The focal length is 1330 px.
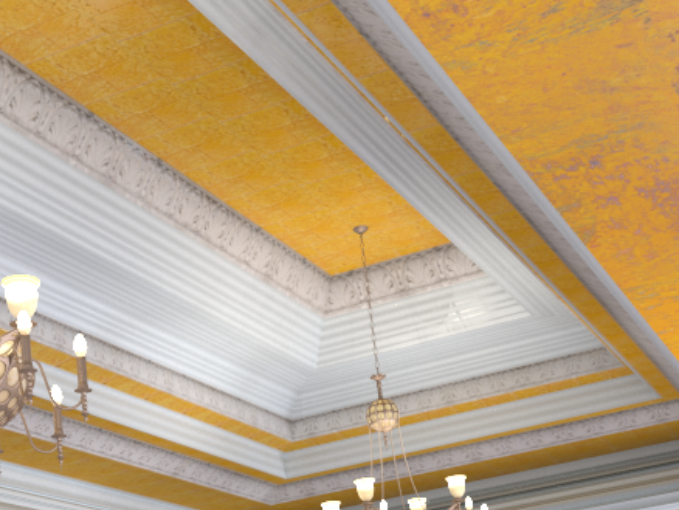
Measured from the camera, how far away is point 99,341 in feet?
25.0

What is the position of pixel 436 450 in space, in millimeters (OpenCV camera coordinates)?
(692, 1371, 9431)

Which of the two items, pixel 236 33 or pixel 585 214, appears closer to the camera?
pixel 585 214

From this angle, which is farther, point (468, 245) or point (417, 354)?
point (417, 354)

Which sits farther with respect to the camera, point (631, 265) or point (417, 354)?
point (417, 354)

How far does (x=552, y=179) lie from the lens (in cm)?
378

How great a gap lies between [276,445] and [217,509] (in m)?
0.84

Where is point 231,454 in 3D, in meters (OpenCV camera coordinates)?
(-0.74, 1.35, 9.06)

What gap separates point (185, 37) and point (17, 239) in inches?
52.4

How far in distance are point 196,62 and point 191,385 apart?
2664 millimetres

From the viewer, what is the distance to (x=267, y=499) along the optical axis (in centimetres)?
997

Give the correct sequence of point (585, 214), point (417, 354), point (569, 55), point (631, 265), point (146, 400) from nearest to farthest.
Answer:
1. point (569, 55)
2. point (585, 214)
3. point (631, 265)
4. point (146, 400)
5. point (417, 354)

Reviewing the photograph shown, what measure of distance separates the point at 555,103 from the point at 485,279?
5351 millimetres

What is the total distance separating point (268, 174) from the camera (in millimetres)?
7506

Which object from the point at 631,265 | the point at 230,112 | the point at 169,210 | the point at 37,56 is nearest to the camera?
the point at 631,265

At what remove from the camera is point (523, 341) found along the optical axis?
353 inches

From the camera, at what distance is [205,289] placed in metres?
7.87

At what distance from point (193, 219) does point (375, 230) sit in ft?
4.26

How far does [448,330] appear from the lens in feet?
29.1

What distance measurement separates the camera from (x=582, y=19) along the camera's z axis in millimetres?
3049

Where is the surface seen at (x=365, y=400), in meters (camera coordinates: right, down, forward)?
(0.18, 1.02, 9.46)

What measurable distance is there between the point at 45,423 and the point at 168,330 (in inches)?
37.6

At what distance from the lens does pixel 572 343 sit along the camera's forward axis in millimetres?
8895
